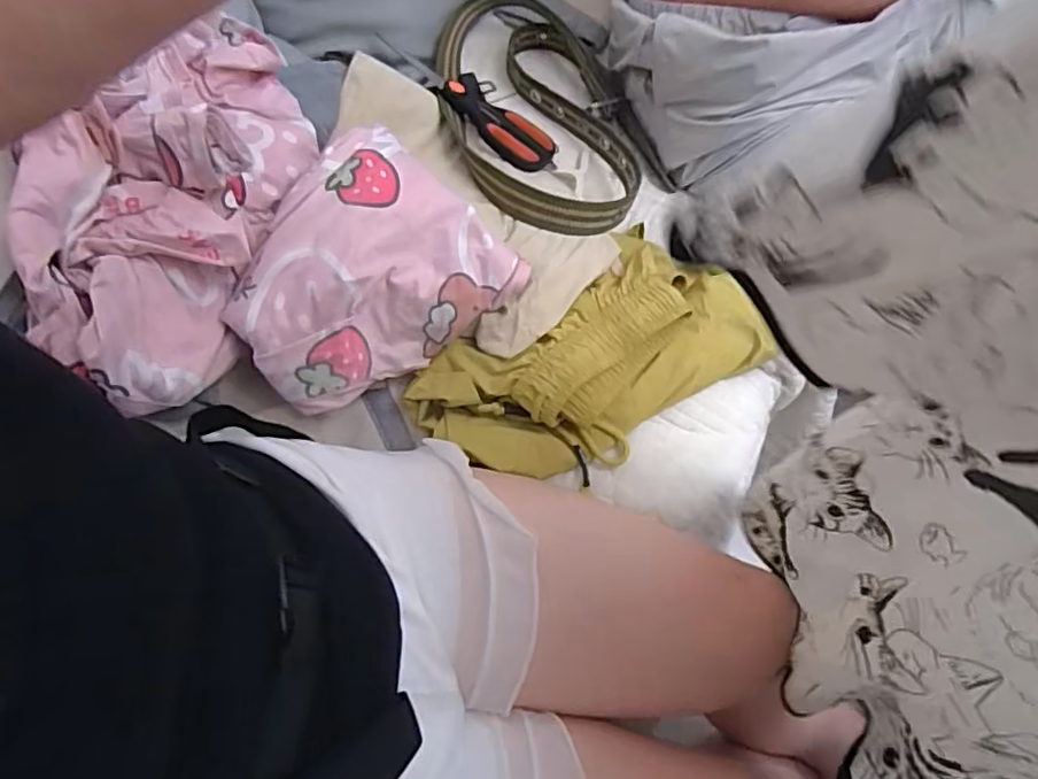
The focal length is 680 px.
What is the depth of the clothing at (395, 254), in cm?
57.7
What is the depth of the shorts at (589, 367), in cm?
60.8
